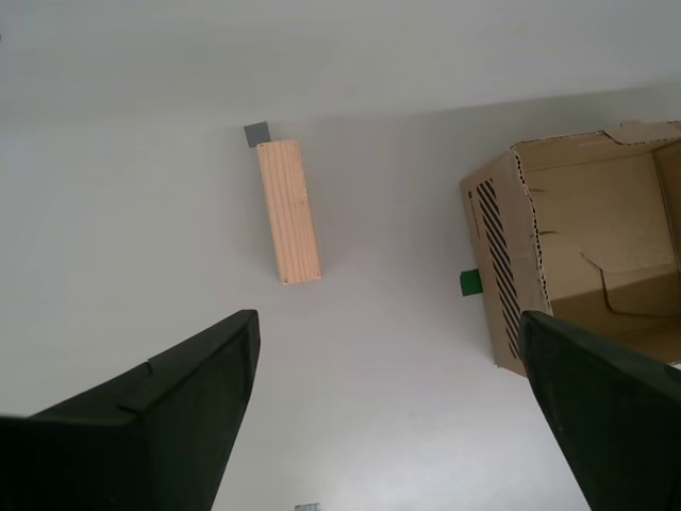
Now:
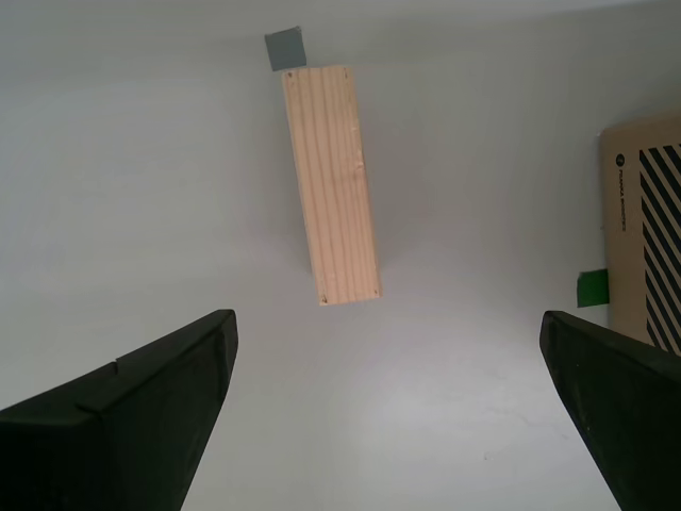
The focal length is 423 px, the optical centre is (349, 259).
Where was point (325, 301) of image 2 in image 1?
[285, 282]
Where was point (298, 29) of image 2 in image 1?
[265, 122]
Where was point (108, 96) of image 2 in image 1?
[138, 164]
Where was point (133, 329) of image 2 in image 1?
[145, 325]
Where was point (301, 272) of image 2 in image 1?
[269, 277]
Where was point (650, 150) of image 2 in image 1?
[480, 185]
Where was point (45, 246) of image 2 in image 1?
[83, 266]
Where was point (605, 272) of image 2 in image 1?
[477, 270]
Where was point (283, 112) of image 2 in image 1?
[256, 172]
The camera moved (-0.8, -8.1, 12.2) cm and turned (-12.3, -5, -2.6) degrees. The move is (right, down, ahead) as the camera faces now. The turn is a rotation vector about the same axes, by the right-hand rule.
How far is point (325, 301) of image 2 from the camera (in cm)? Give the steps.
Match in image 1: (285, 282)
Lens distortion: small
Corrected for the turn = (285, 282) rotated by (12.3, 5, 2.6) degrees = (323, 189)
Parallax in y = 189 - 301 = -112 px
Pixels from centre = 189 - 259 = -70 px
Depth = (focal length * move down - pixels from centre * move ahead) / parallax = (423 * (-8.1) - (-70) * 12.2) / (-112) = (-3426.3 - (-854)) / (-112) = -2572.3 / (-112) = 23.0 cm
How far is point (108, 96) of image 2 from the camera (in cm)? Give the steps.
Match in image 1: (138, 164)
Lens distortion: small
Corrected for the turn = (138, 164) rotated by (12.3, 5, 2.6) degrees = (175, 59)
Parallax in x = 175 - 108 = 67 px
Pixels from centre = 175 - 349 = -174 px
Depth = (focal length * move right - pixels from centre * move ahead) / parallax = (423 * (-0.8) - (-174) * 12.2) / 67 = (-338.4 - (-2122.8)) / 67 = 1784.4 / 67 = 26.6 cm
